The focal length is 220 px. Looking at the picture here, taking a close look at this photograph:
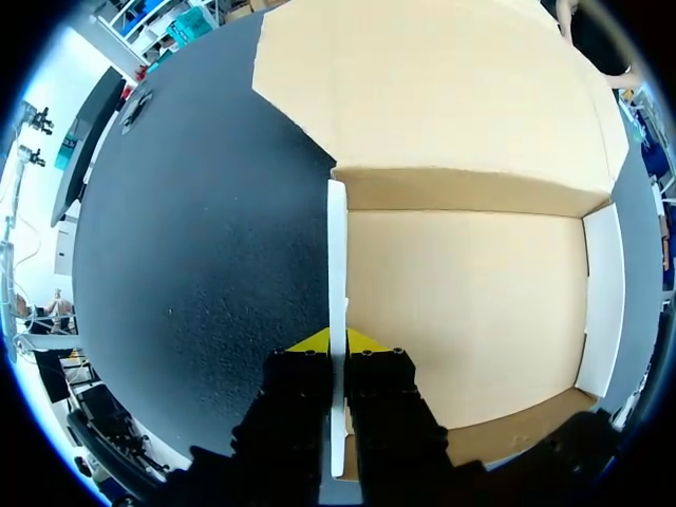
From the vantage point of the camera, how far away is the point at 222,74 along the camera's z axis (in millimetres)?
168

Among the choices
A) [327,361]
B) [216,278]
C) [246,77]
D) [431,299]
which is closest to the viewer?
[327,361]

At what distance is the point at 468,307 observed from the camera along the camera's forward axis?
0.097 m

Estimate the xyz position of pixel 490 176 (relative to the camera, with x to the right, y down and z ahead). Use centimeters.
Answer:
(6.3, -3.0, 7.4)

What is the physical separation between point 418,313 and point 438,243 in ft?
0.118

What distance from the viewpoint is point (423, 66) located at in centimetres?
6.7

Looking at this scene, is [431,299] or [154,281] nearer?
[431,299]

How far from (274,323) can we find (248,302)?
20 millimetres

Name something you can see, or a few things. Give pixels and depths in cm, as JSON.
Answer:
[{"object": "thin side wall", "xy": [336, 263], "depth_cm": 8.5}]

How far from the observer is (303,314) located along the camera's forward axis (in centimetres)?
11.4

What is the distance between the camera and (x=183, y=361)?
0.400ft

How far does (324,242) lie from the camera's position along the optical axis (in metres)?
0.118

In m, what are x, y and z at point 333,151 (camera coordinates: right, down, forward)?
(-0.003, -0.037, 0.081)

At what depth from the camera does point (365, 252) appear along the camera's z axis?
110mm

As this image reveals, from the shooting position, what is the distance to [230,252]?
127mm

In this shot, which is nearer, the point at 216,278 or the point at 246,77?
the point at 216,278

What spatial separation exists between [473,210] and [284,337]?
0.405 ft

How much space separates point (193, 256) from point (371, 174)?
0.129 metres
